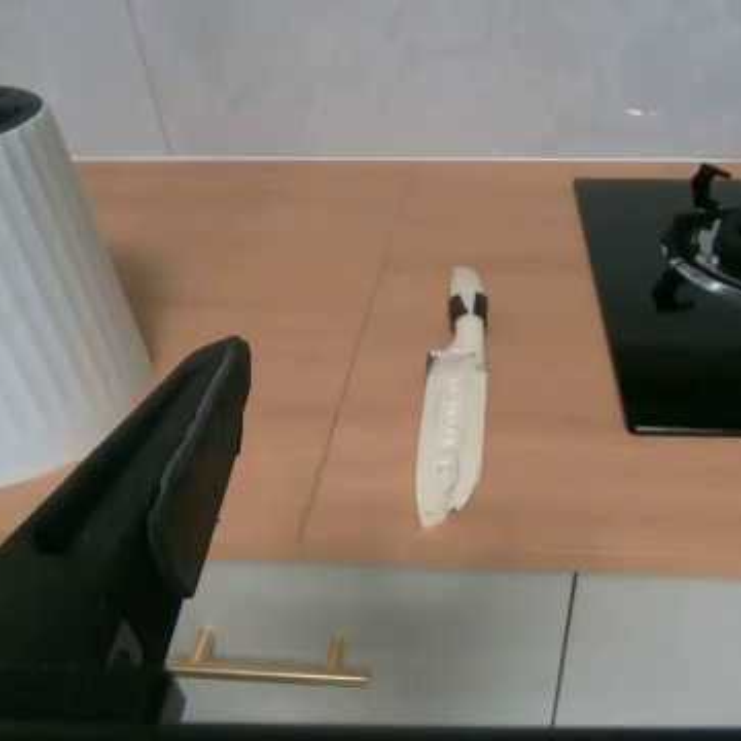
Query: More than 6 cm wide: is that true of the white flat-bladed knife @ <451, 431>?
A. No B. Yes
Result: A.
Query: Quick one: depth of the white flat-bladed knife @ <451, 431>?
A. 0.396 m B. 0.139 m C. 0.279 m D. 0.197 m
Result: A.
